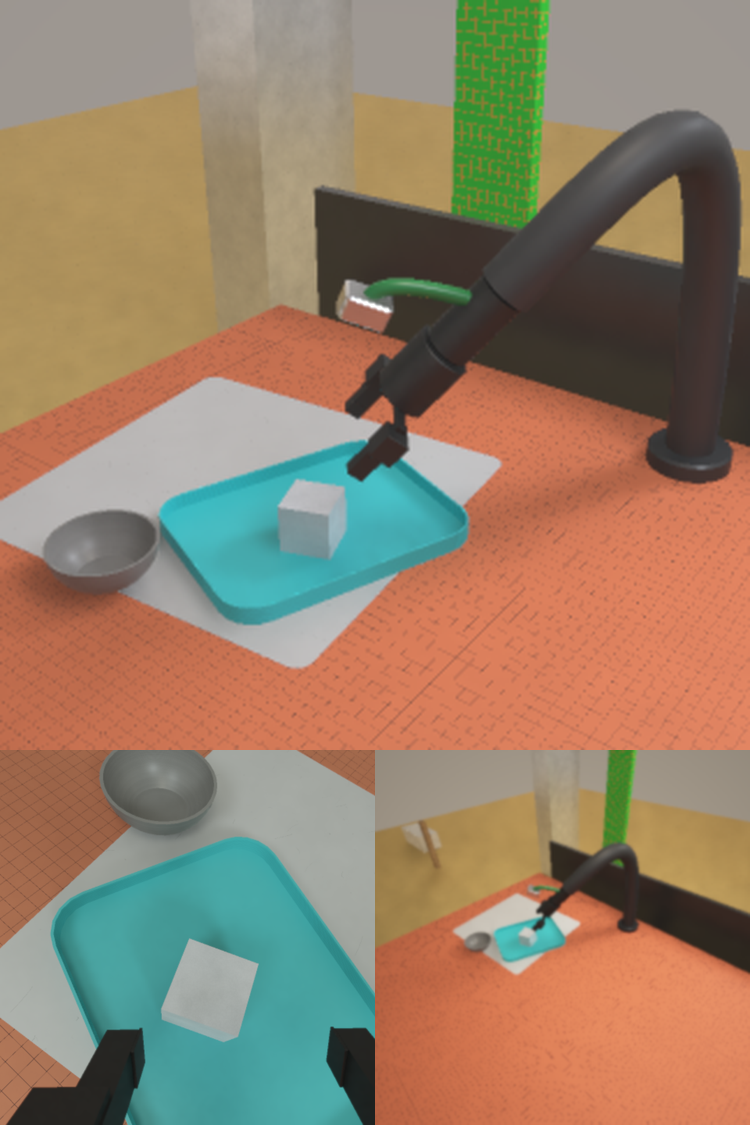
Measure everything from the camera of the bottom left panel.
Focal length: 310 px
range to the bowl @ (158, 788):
32.1 cm
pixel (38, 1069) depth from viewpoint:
22.2 cm
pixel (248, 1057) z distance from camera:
22.9 cm
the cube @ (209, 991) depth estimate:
19.5 cm
